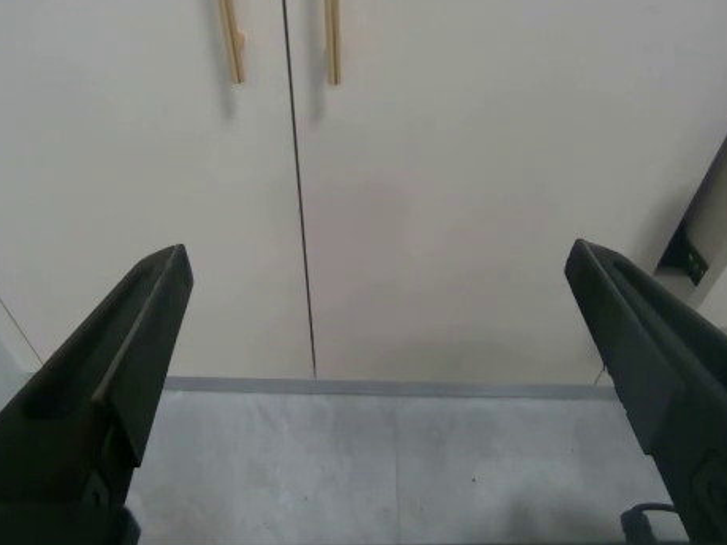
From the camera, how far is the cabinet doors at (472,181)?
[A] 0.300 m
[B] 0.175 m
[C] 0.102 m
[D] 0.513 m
[D]
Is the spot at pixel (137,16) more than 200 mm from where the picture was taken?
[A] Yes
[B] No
[A]
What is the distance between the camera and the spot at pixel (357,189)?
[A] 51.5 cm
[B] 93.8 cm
[A]
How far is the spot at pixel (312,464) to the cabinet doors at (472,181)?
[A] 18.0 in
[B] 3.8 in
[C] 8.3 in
[A]
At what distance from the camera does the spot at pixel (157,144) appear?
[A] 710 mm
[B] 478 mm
[B]
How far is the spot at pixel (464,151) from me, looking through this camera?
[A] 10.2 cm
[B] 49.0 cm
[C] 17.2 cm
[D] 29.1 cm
[B]
